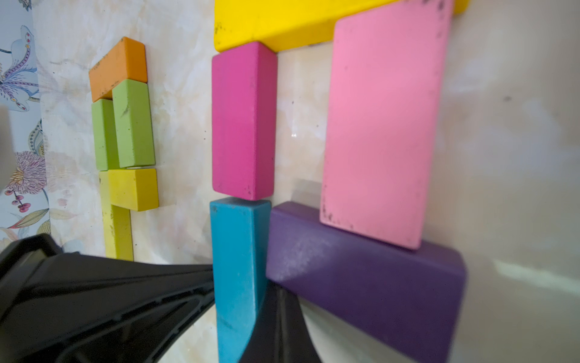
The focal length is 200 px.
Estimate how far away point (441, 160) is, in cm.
6.3
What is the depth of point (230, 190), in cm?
9.5
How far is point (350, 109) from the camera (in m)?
0.062
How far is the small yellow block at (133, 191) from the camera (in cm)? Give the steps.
Real span ≈ 3.0 cm
Edge pixels: (132, 169), (134, 210)
Span in the image = √((134 − 132)² + (210 − 169)²) = 41 px
Distance = focal length × real span / span in the image = 200 × 3.0 / 41 = 14.6 cm
